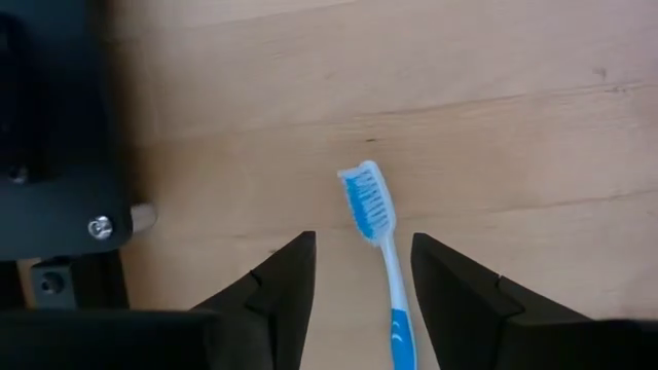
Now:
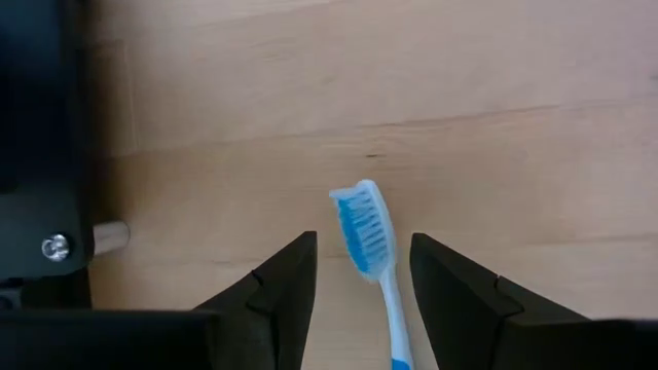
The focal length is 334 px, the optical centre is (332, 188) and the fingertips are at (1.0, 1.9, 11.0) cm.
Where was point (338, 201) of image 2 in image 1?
[346, 180]
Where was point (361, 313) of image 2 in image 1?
[365, 273]
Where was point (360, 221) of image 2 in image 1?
[364, 196]
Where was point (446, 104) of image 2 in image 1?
[433, 94]
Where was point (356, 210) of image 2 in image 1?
[361, 186]
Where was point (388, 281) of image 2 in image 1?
[388, 243]
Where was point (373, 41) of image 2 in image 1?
[369, 40]
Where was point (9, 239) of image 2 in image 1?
[55, 222]
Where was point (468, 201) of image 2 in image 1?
[455, 175]
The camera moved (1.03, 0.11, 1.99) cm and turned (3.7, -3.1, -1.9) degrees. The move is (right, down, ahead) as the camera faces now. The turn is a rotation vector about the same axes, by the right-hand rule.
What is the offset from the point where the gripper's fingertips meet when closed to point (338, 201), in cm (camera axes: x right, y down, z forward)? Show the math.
Match in image 1: (346, 180)
Lens distortion: small
With the camera's turn undone = (346, 180) rotated by (-3.7, 3.1, 1.9) degrees = (364, 202)
Shift in x = 364 - 338 = 26 px
Pixels from centre = 364 - 332 = 32 px
Depth = (focal length * move right - pixels from centre * move ahead) / shift = (334 * 1.03 - 32 * 1.99) / 26 = (344.02 - 63.68) / 26 = 280.34 / 26 = 10.8 cm
Right of the camera = (x - centre x) * depth / focal length = (338 - 332) * 10.8 / 334 = 0.2 cm
Down from the camera = (y - centre y) * depth / focal length = (201 - 188) * 10.8 / 334 = 0.4 cm
Offset = (right, down, depth) - fingertips = (0.2, 0.4, 10.8) - (1.0, 1.9, 11.0) = (-0.8, -1.5, -0.2) cm
Would closing now pinch that exact spot? maybe
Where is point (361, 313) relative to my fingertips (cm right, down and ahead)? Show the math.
Match in image 1: (365, 273)
Lens distortion: small
With the camera's turn undone = (365, 273) rotated by (-3.7, 3.1, 1.9) degrees = (381, 298)
Shift in x = 381 - 361 = 20 px
Pixels from centre = 381 - 332 = 49 px
Depth = (focal length * move right - pixels from centre * move ahead) / shift = (334 * 1.03 - 49 * 1.99) / 20 = (344.02 - 97.51) / 20 = 246.51 / 20 = 12.3 cm
Right of the camera = (x - centre x) * depth / focal length = (361 - 332) * 12.3 / 334 = 1.1 cm
Down from the camera = (y - centre y) * depth / focal length = (313 - 188) * 12.3 / 334 = 4.6 cm
Offset = (right, down, depth) - fingertips = (1.1, 4.6, 12.3) - (1.0, 1.9, 11.0) = (0.1, 2.7, 1.3) cm
Would closing now pinch that exact spot? no
